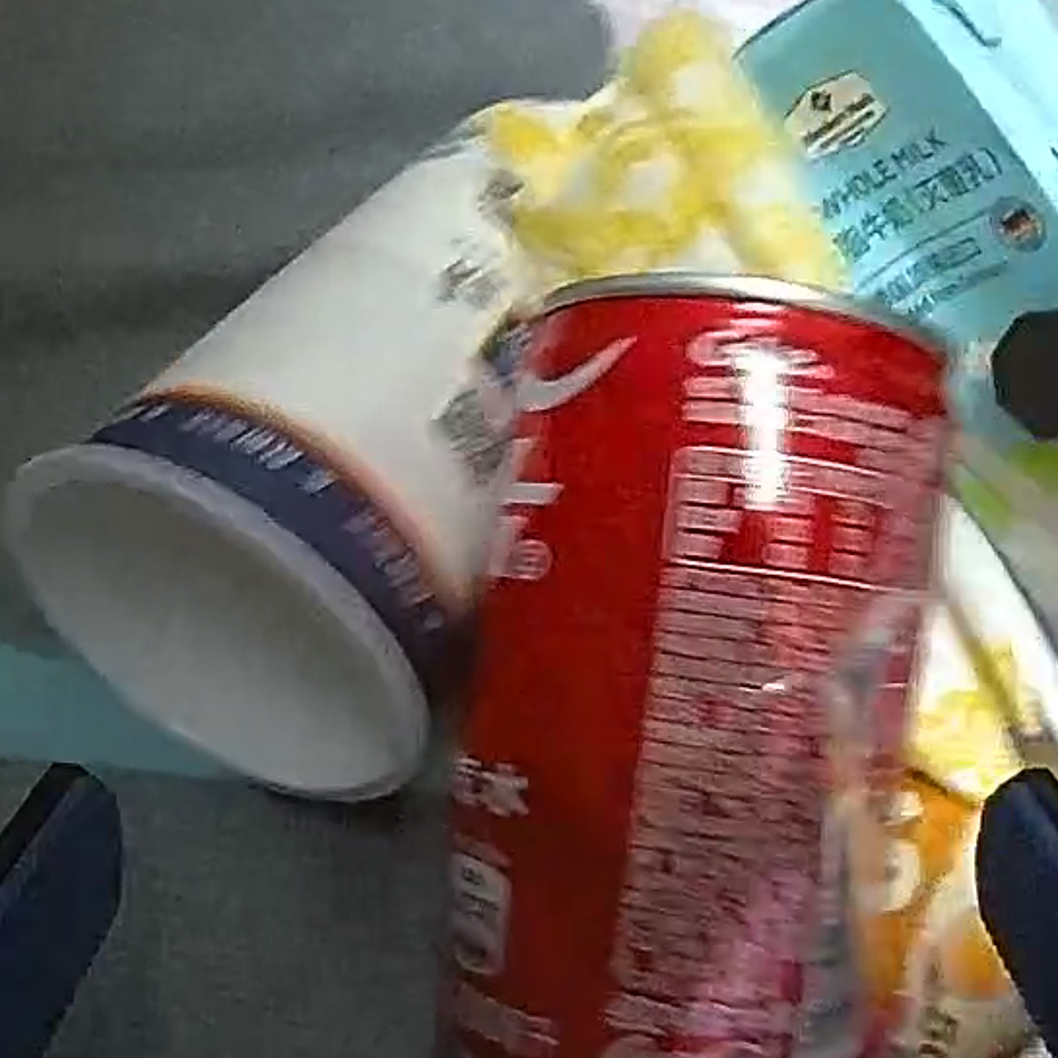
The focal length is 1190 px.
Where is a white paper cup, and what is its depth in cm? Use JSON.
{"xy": [235, 492], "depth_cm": 12.6}
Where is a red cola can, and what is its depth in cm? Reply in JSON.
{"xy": [709, 562], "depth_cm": 12.4}
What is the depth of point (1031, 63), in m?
0.165
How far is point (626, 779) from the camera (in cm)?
12.5
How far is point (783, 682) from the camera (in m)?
0.124
